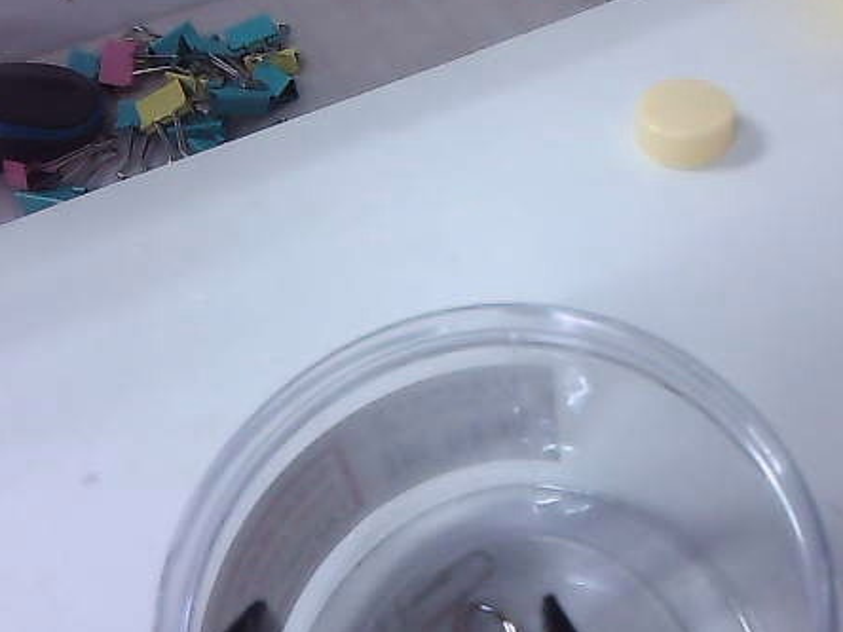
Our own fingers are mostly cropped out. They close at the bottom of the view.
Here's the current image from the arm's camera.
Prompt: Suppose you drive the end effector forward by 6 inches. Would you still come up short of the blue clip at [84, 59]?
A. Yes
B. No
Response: A. Yes

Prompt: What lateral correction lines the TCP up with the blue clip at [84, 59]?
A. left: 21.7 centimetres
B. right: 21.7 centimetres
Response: A. left: 21.7 centimetres

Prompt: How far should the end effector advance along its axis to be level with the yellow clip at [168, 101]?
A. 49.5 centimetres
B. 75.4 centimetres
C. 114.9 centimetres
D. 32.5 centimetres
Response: D. 32.5 centimetres

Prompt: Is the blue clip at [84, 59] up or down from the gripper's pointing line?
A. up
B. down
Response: B. down

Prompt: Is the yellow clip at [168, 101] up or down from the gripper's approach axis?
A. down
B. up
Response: A. down

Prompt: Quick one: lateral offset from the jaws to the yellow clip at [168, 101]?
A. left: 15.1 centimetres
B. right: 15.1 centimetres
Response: A. left: 15.1 centimetres

